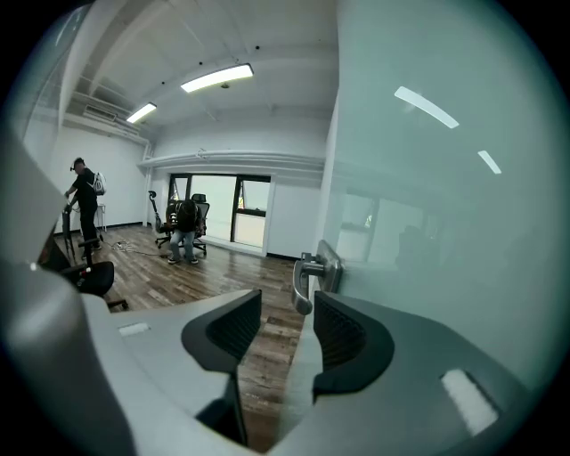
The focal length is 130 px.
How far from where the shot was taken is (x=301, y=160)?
2.241m

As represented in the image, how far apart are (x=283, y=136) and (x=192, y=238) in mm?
2596

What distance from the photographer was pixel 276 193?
2.752 metres

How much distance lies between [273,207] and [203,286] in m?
1.916

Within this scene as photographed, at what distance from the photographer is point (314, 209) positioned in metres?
2.666

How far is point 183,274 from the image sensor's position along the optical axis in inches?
63.29

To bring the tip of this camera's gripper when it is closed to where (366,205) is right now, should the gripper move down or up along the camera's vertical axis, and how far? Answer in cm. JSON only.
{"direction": "up", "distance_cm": 8.0}

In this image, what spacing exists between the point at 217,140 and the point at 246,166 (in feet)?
3.289

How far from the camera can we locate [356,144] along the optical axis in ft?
0.699

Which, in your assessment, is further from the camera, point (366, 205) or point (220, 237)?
point (220, 237)

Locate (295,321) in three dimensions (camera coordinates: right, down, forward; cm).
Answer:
(9.1, 101.7, 123.0)

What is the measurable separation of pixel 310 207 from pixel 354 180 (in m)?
2.496

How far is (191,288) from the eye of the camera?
1.397m

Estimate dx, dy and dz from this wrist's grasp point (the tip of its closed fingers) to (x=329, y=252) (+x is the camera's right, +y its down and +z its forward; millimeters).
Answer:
(95, 4, 161)

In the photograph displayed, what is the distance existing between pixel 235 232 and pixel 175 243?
4.951 ft

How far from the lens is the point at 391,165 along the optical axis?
0.113 meters

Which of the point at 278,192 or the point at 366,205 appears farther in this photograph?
the point at 278,192

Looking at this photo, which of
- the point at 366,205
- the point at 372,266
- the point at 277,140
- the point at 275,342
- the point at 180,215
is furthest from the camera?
the point at 277,140

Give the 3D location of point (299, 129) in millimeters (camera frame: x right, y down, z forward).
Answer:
(266, -1925, 2392)

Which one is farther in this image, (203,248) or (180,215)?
(203,248)

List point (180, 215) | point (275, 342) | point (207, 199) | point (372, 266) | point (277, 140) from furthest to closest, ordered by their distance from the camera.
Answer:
1. point (207, 199)
2. point (277, 140)
3. point (180, 215)
4. point (275, 342)
5. point (372, 266)

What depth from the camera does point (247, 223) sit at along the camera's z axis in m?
3.174

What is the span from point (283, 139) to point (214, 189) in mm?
2119

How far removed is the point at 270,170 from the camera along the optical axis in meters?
2.704

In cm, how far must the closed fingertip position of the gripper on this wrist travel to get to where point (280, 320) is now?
146.5

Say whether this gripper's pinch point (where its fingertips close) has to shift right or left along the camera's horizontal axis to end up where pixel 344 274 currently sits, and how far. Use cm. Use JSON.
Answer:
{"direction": "right", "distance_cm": 10.2}

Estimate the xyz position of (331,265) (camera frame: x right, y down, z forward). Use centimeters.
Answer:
(7.9, 7.2, 22.4)
